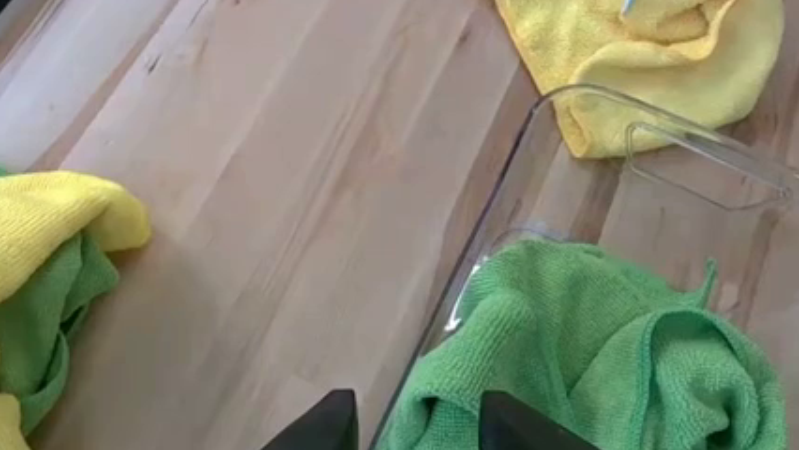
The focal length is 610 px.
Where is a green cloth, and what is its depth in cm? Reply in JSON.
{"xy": [584, 338], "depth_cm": 27.7}
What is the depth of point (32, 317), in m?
0.272
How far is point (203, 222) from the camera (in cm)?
35.4
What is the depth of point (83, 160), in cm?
36.1
